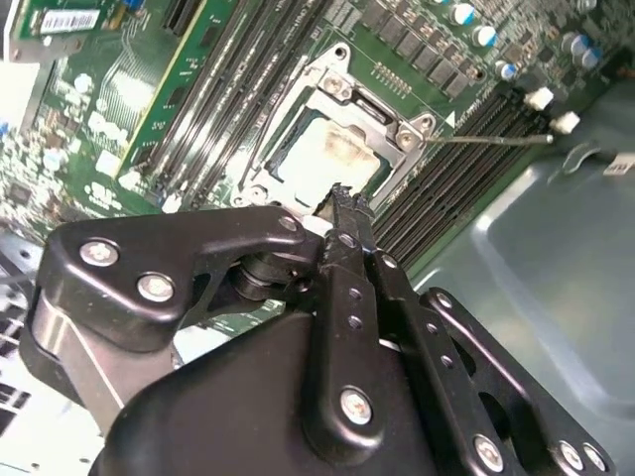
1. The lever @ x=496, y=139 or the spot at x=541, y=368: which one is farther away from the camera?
The lever @ x=496, y=139
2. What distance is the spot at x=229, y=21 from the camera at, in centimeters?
Roughly 17.3 centimeters
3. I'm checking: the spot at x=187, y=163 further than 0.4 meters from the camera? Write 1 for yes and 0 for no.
0
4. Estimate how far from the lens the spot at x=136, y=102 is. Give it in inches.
Roughly 7.6 inches
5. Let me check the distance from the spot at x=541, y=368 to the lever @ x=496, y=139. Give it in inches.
Roughly 4.5 inches
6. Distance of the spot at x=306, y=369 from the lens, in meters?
Roughly 0.072 meters
